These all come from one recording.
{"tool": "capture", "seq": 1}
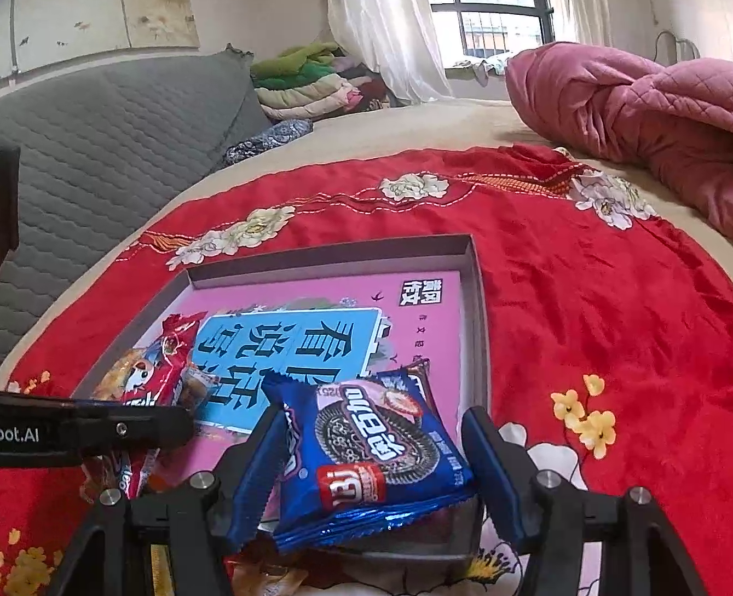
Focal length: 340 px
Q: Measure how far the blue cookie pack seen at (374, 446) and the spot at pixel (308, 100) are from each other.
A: That's roughly 188.5 centimetres.
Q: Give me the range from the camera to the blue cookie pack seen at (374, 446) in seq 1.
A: Its depth is about 9.8 centimetres.
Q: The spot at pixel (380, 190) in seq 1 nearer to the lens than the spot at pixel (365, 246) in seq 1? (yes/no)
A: No
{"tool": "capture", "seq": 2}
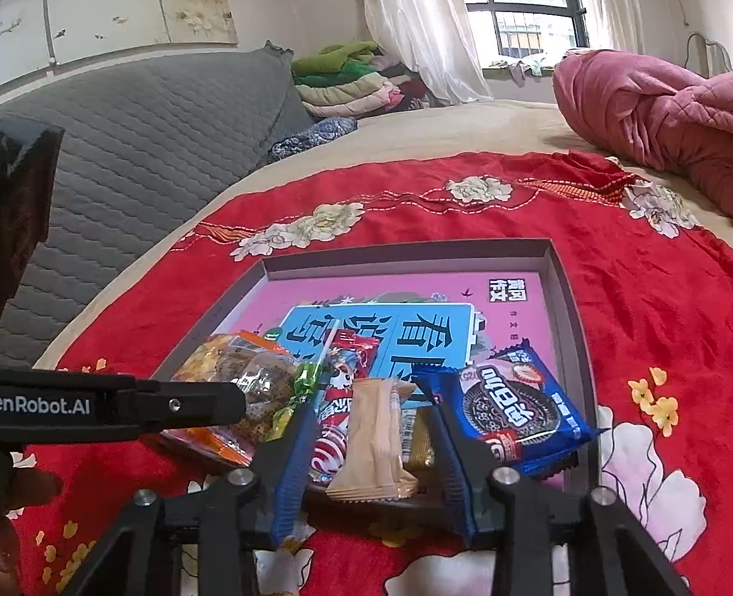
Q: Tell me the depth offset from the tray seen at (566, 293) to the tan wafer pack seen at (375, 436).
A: Looks like -6.5 centimetres.
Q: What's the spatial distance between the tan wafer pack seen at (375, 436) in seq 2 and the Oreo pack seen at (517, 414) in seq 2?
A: ~6.0 centimetres
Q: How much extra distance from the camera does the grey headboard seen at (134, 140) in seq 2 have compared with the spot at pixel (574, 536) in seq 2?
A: About 60.4 centimetres further away.
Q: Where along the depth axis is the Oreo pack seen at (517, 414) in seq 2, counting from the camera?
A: It's roughly 11.8 centimetres from the lens.
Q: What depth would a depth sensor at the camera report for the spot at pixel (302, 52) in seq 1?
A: The camera is 149.0 centimetres from the spot at pixel (302, 52) in seq 1.
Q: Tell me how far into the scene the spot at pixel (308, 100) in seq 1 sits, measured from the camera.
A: I'd estimate 158.0 centimetres.
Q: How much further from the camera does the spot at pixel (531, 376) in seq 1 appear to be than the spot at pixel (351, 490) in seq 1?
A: My estimate is 8.4 centimetres.
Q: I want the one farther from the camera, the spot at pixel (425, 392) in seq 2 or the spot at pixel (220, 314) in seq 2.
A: The farther one is the spot at pixel (220, 314) in seq 2.
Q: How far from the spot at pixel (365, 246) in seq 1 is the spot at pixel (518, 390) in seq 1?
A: My estimate is 16.8 centimetres.
